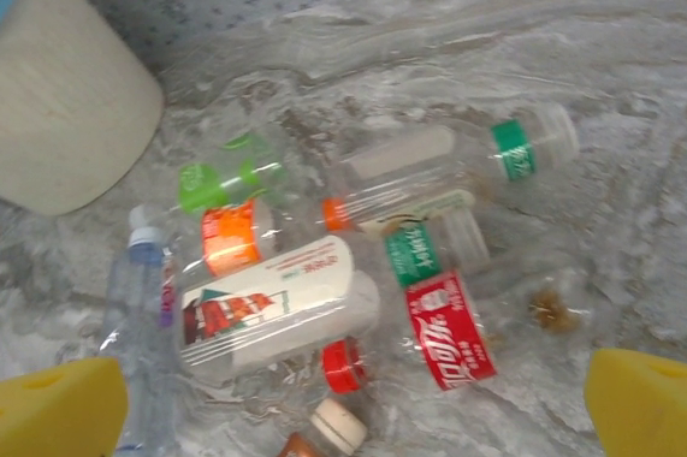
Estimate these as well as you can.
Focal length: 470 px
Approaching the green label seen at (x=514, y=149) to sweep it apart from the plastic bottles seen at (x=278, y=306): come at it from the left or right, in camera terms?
left

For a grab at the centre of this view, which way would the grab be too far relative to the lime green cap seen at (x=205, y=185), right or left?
right

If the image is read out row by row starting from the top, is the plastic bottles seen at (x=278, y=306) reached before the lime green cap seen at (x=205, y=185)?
no

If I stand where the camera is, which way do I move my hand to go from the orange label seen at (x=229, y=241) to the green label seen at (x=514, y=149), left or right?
right

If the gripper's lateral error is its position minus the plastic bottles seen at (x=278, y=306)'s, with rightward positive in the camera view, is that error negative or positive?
positive

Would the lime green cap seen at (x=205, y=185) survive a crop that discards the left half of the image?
no

